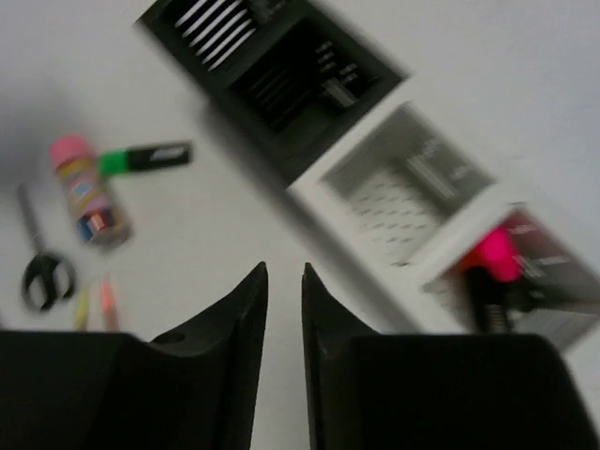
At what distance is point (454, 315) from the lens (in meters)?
0.315

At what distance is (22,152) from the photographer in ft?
1.479

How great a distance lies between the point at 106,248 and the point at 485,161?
38.1cm

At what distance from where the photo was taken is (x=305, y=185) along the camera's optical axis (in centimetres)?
24.0

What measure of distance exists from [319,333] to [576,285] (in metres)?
0.220

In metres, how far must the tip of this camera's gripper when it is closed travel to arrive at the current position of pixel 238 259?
0.233

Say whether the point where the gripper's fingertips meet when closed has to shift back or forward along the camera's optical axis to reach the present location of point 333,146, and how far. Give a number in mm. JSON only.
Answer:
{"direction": "forward", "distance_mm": 92}

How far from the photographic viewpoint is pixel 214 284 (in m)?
0.375

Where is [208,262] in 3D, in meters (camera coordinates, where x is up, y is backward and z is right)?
(-0.033, -0.380, -0.095)

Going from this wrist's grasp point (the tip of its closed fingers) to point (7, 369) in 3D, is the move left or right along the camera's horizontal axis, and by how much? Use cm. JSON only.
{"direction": "left", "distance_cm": 2.0}

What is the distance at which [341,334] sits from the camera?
80mm

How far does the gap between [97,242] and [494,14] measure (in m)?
0.464

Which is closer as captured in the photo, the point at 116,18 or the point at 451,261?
the point at 451,261

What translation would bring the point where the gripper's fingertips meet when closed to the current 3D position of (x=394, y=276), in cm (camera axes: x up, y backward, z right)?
(-1.1, -7.0, 6.2)

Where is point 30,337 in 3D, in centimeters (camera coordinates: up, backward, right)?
(-1.0, -3.4, -2.6)

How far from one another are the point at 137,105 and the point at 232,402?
0.441 m

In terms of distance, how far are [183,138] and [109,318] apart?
21.0 cm

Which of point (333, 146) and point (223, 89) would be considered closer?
point (333, 146)

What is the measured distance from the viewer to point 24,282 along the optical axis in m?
0.415

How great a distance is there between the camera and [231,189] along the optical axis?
0.389 meters

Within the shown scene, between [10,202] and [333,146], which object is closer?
[333,146]

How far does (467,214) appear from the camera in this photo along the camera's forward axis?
21.6cm

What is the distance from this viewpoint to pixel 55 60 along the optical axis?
46.4cm

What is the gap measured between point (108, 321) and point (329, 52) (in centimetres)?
33.9

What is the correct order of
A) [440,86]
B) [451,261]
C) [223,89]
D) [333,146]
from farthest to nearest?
1. [440,86]
2. [223,89]
3. [333,146]
4. [451,261]

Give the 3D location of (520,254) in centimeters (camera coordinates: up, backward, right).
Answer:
(-1.7, -25.5, 15.4)

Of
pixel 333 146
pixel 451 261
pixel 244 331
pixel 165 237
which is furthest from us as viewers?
pixel 165 237
